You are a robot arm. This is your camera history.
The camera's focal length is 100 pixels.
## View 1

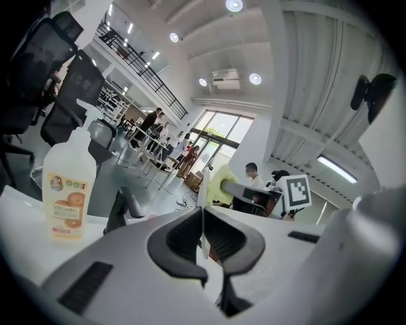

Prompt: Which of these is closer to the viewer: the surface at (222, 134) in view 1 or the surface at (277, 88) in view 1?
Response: surface at (277, 88) in view 1

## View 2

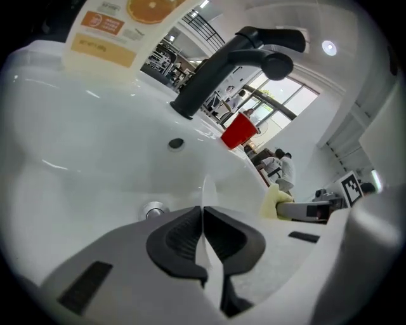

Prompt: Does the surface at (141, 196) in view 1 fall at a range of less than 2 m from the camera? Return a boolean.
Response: True

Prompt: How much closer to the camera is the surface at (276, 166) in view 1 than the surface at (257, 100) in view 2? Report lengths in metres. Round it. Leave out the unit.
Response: 0.8

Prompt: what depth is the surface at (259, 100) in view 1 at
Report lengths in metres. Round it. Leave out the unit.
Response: 3.8

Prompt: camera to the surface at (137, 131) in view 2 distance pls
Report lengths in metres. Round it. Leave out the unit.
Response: 0.1

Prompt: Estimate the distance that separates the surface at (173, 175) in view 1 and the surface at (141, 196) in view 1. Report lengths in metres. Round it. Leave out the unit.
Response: 2.4

